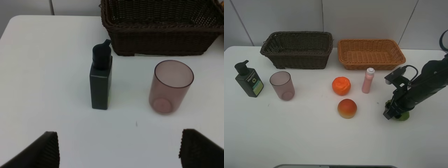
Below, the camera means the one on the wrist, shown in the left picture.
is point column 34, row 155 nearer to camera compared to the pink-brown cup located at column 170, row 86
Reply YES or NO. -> YES
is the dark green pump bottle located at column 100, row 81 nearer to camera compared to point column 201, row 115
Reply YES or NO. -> YES
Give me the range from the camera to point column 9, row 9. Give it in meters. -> 0.689 m
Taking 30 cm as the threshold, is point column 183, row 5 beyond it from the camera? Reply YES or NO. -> YES
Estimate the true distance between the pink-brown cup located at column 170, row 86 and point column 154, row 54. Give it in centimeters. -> 20.2 cm
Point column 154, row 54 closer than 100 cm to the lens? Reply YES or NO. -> YES
